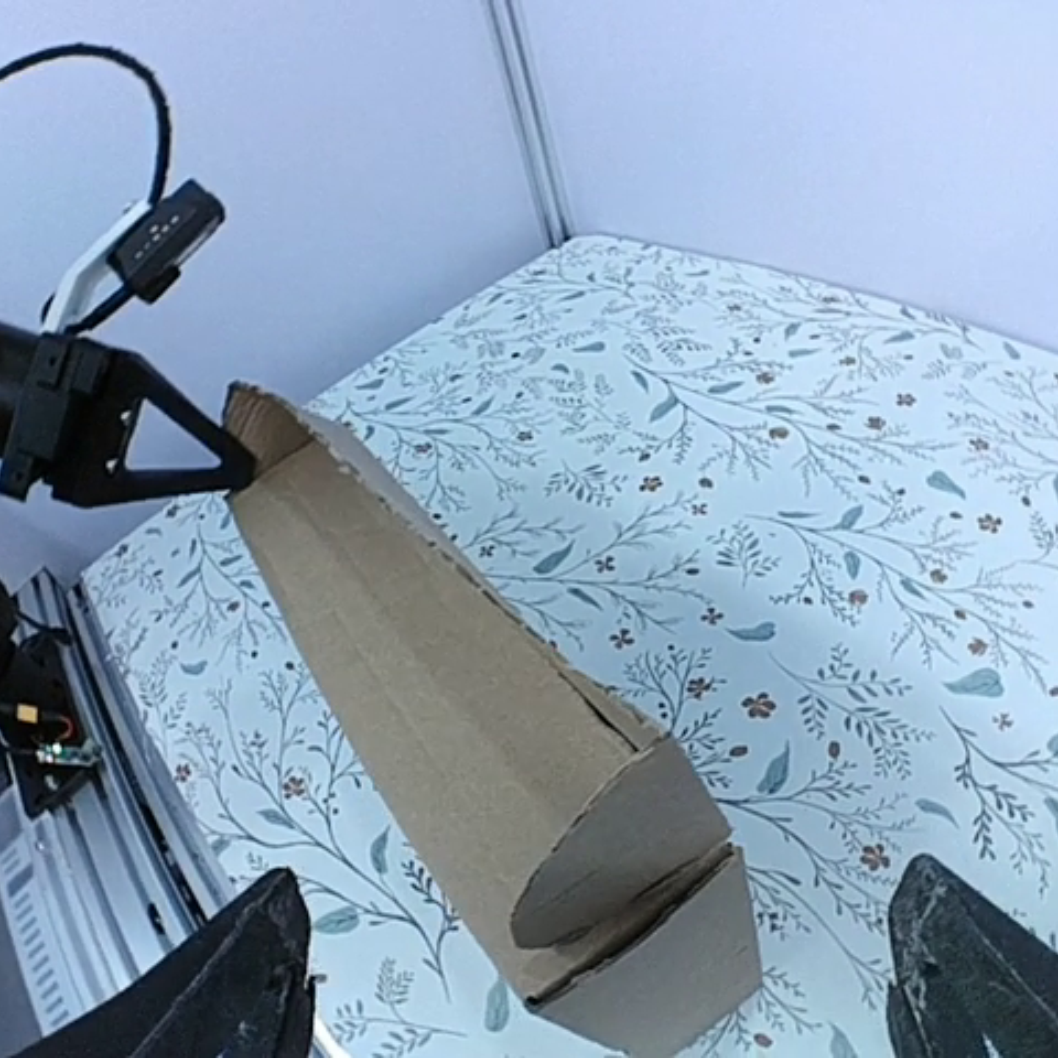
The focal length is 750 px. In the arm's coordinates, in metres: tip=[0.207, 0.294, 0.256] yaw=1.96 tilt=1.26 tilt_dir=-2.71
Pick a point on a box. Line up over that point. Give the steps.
Box: pixel (433, 662)
Going straight down, the gripper lands: below the image
Gap right in the image ~ -0.068 m
Gap up in the image ~ 0.117 m
Image right, in the arm's axes = (cos(yaw), sin(yaw)) = (cos(1.96), sin(1.96)) = (-0.379, 0.925)
Image up, in the arm's axes = (-sin(yaw), cos(yaw)) = (-0.925, -0.379)
Move = gap right * image right + gap up * image up = -0.068 * (-0.379, 0.925) + 0.117 * (-0.925, -0.379) = (-0.082, -0.107) m
Goal = tip + move = (0.207, 0.294) + (-0.082, -0.107) = (0.125, 0.187) m
Distance to move = sqrt((-0.082)**2 + (-0.107)**2) = 0.135 m
Lined up already (within 0.02 m)? 0.135 >= 0.02, so no
